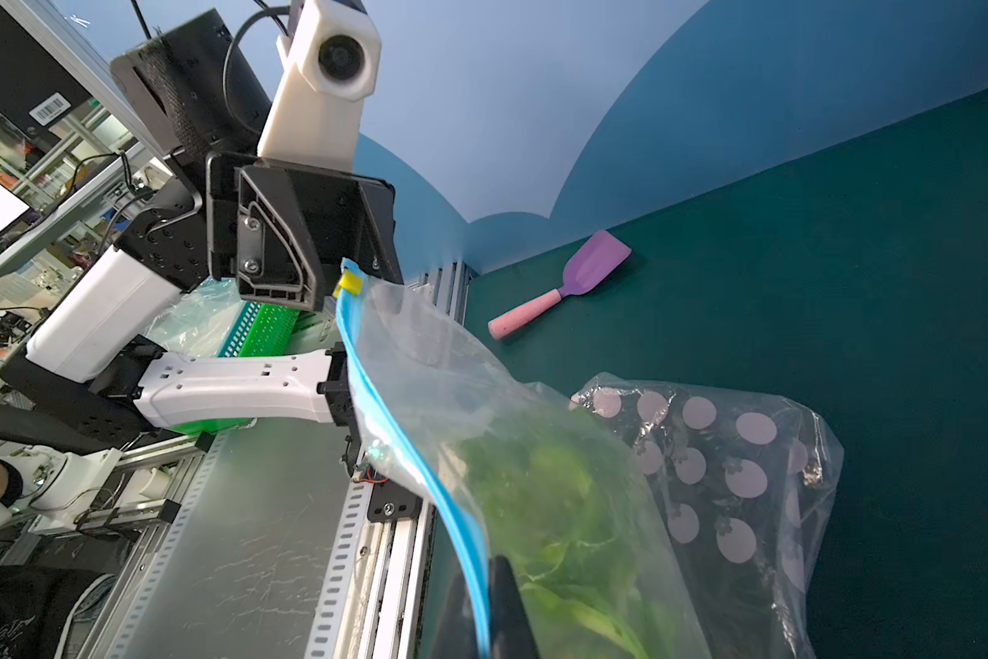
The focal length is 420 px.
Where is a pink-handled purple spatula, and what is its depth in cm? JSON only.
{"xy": [603, 252], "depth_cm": 56.3}
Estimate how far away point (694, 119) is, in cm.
52.1
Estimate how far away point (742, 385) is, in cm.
39.0
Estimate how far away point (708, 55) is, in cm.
47.8
